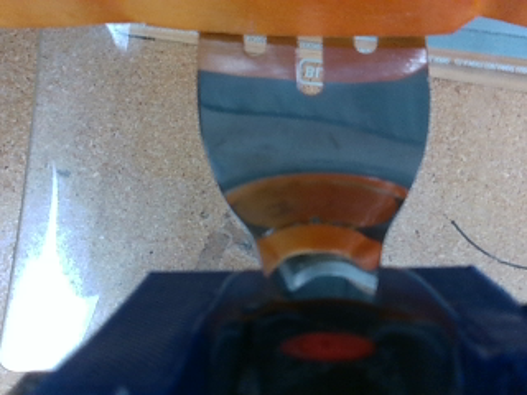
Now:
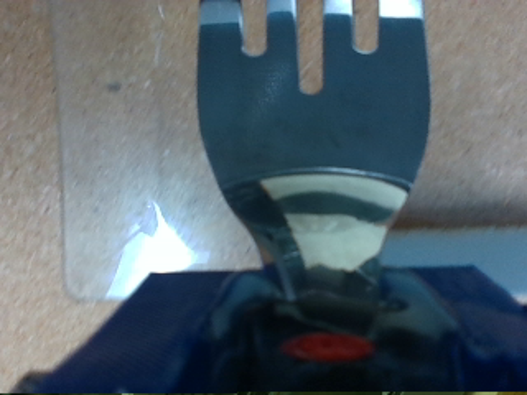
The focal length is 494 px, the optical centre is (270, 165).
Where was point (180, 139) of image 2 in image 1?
[117, 226]
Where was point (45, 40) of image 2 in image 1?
[6, 120]
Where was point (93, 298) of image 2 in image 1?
out of view
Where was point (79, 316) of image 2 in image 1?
out of view
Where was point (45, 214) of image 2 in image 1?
out of view
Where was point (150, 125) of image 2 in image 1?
[92, 211]
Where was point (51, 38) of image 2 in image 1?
[13, 120]
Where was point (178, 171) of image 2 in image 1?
[110, 255]
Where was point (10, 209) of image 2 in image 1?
out of view
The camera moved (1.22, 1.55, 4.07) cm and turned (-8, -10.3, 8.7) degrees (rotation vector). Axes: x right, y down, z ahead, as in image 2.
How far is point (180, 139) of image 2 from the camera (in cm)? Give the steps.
In image 1: (117, 226)
Lens distortion: small
Without the rotation = (117, 226) rotated by (8, 10.3, -8.7) degrees = (216, 171)
Disparity in x = 216 - 180 = 36 px
Pixels from centre = 216 - 270 = -54 px
Depth = (focal length × move right - pixels from centre × move ahead) / disparity = (494 × 1.22 - (-54) × 4.07) / 36 = (602.68 - (-219.78)) / 36 = 822.46 / 36 = 22.8 cm
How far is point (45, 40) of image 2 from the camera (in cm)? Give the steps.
In image 1: (6, 120)
Lens distortion: small
Without the rotation = (6, 120) rotated by (8, 10.3, -8.7) degrees = (99, 87)
Disparity in x = 99 - 45 = 54 px
Pixels from centre = 99 - 270 = -171 px
Depth = (focal length × move right - pixels from centre × move ahead) / disparity = (494 × 1.22 - (-171) × 4.07) / 54 = (602.68 - (-695.97)) / 54 = 1298.65 / 54 = 24.0 cm
